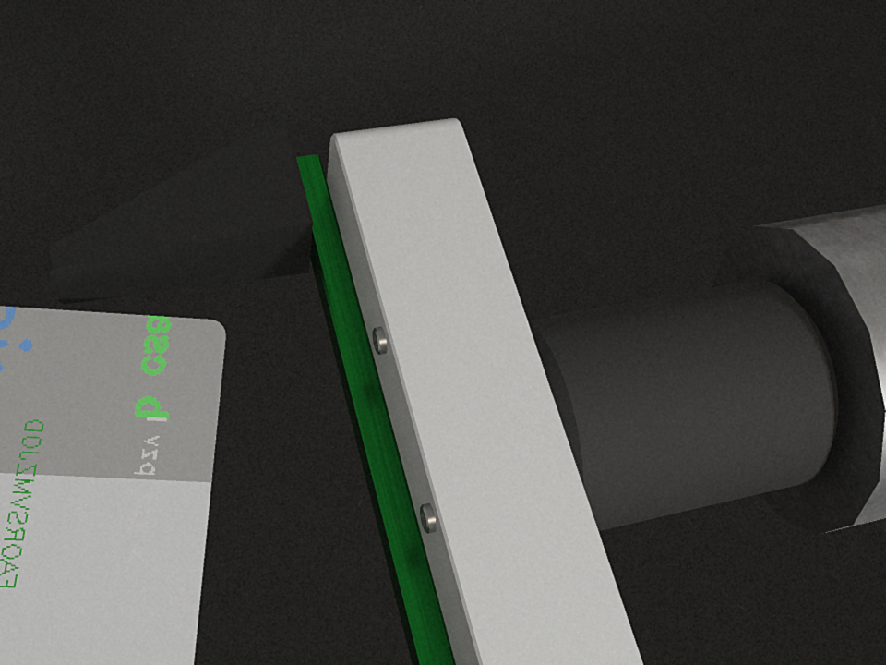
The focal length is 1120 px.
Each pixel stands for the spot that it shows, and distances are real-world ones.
measured distance the spot at <17, 576> to the spot at <490, 430>: 8.4 cm.
farther of the spot at <17, 576> and the spot at <814, 128>: The spot at <814, 128>.
depth reading for the spot at <545, 643>: 17.5 cm.
distance the spot at <814, 128> to the spot at <575, 211>: 34.5 cm.
the spot at <490, 430> depth (from camera): 19.0 cm.
camera proximity the spot at <836, 243> vs the spot at <743, 592>: The spot at <836, 243>.
dist the spot at <836, 243> to the spot at <743, 592>: 100.9 cm.
depth of the spot at <575, 211>: 139.2 cm.
